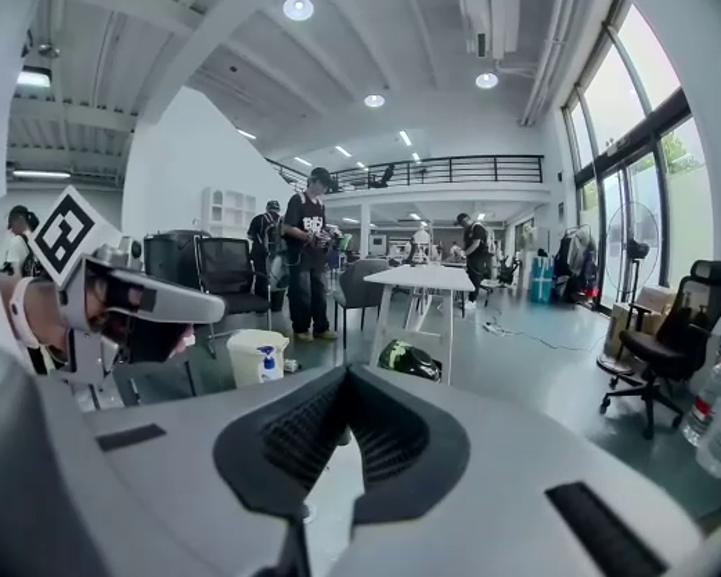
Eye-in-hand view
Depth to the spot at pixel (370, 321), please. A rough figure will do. Looks like 2.55 meters.
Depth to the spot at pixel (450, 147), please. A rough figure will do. Looks like 4.93 meters.
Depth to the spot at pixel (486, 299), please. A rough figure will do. Looks like 3.42 meters.
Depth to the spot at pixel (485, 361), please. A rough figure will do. Looks like 1.61 meters.
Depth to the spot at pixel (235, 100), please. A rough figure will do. Looks like 4.75 meters.
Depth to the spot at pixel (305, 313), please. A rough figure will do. Looks like 1.96 meters.
